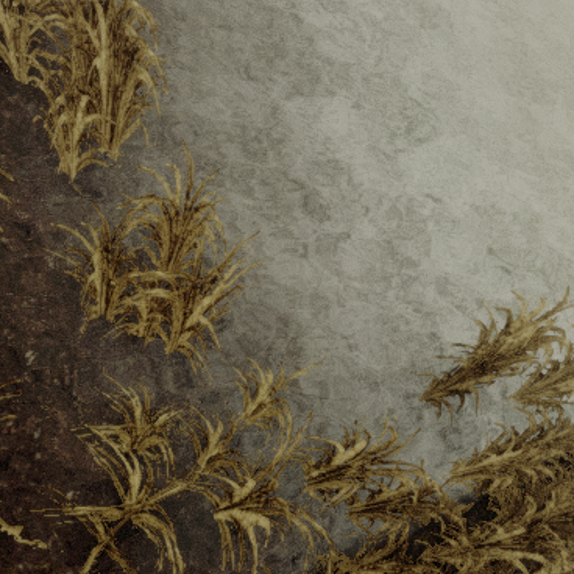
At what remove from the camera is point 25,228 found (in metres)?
5.12

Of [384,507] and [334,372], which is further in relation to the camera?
[334,372]

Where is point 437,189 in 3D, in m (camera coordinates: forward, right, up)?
(7.48, 2.29, 1.43)

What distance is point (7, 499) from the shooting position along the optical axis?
4053mm

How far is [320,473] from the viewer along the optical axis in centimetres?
422

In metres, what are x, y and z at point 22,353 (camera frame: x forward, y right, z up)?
(4.60, -2.19, -0.61)

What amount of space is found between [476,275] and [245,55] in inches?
169

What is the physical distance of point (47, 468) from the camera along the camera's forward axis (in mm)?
4236

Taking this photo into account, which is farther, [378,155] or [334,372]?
[378,155]

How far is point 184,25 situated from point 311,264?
3.43 meters

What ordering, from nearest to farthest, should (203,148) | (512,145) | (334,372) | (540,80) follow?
1. (334,372)
2. (203,148)
3. (512,145)
4. (540,80)

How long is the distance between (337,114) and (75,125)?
3.69 metres

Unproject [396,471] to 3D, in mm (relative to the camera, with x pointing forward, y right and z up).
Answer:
(3651, 861, -1446)

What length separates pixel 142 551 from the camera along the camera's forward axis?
13.6 feet

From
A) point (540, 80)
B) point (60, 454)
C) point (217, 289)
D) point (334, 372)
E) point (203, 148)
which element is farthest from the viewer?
point (540, 80)

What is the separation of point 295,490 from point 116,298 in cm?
242

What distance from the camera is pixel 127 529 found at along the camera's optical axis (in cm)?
418

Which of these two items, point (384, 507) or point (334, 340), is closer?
point (384, 507)

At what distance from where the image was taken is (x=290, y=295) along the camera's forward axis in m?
5.77

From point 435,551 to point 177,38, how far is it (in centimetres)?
666

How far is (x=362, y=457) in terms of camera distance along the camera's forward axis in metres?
3.74

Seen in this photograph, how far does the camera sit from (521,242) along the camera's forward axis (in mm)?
7669

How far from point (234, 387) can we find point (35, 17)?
12.1 ft
